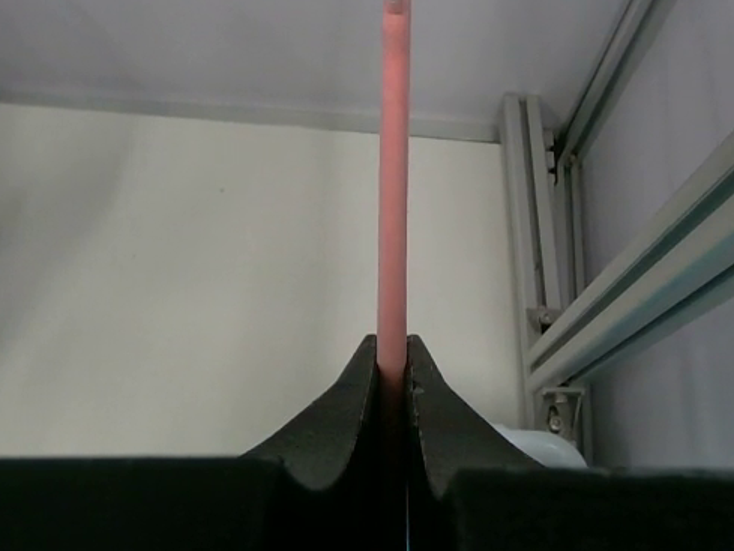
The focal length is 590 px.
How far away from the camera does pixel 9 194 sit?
0.649 m

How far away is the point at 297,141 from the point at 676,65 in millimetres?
391

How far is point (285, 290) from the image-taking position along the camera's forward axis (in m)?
0.598

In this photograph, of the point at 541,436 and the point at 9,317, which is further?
the point at 9,317

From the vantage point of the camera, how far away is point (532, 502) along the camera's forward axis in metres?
0.032

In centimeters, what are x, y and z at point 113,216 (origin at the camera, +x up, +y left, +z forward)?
(6.2, 26.6, 63.5)

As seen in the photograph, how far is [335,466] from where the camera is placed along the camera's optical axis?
74mm

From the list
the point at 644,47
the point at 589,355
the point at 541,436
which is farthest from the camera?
the point at 644,47

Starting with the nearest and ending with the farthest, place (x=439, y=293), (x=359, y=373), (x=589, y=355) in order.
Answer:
(x=359, y=373) → (x=589, y=355) → (x=439, y=293)

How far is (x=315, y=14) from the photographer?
0.554 metres

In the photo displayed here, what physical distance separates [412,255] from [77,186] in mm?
369

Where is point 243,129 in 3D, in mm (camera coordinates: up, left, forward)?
(165, 138, 673)

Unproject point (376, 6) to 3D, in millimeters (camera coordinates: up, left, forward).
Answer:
(248, -9, 537)

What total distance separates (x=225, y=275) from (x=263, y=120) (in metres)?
0.193

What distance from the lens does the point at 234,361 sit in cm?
57.3

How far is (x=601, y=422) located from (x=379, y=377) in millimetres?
485

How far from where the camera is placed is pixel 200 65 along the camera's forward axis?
63.5 centimetres

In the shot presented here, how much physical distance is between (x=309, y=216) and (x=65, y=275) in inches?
9.94

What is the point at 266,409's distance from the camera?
21.86 inches

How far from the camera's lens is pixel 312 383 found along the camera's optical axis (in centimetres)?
56.3

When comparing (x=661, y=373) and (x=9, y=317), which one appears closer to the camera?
(x=661, y=373)

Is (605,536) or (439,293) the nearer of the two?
(605,536)

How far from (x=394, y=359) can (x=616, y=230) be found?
1.560 ft
